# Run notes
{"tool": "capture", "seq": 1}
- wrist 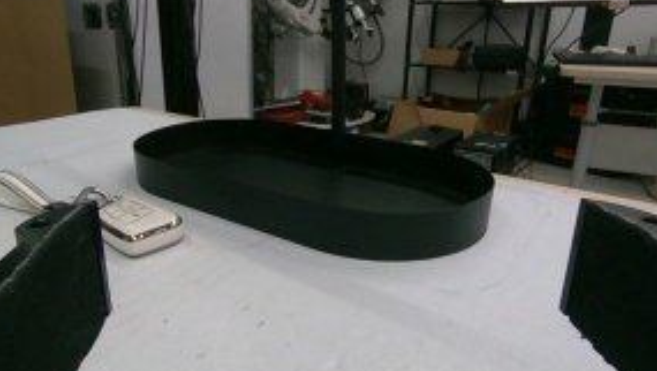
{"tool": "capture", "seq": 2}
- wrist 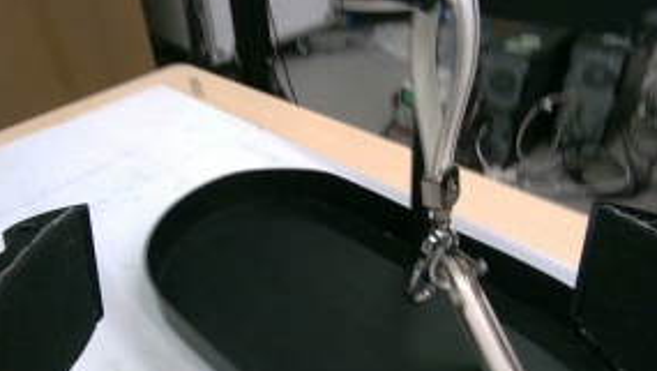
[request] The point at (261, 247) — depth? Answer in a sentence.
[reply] From the viewpoint of this photo, the point at (261, 247) is 35.1 cm away.
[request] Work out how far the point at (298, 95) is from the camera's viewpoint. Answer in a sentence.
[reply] Measured from the camera, the point at (298, 95) is 232.8 cm away.
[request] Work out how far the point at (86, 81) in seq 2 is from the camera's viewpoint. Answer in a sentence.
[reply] The z-distance from the camera to the point at (86, 81) in seq 2 is 193.9 cm.
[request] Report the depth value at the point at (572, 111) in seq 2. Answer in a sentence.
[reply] The point at (572, 111) in seq 2 is at a depth of 161.9 cm.
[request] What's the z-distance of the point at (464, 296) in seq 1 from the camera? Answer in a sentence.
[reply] Relative to the camera, the point at (464, 296) in seq 1 sits at a depth of 25.6 cm.
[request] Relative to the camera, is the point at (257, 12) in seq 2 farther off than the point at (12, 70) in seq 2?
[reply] no
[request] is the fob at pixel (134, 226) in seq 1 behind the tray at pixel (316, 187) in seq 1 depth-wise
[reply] no
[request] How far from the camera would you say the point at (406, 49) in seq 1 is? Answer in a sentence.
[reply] The distance from the camera to the point at (406, 49) in seq 1 is 348.8 cm.
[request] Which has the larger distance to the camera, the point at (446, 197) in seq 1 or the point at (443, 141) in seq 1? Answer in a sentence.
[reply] Of the point at (446, 197) in seq 1 and the point at (443, 141) in seq 1, the one farther from the camera is the point at (443, 141) in seq 1.
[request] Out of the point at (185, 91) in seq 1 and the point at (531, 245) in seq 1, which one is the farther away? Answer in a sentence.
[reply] Measured from the camera, the farther of the point at (185, 91) in seq 1 and the point at (531, 245) in seq 1 is the point at (185, 91) in seq 1.
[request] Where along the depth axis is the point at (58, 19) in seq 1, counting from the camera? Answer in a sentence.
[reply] The point at (58, 19) in seq 1 lies at roughly 199.0 cm from the camera.
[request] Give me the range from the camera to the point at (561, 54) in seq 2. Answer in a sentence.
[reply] Along the camera's viewing axis, the point at (561, 54) in seq 2 is 155.9 cm out.
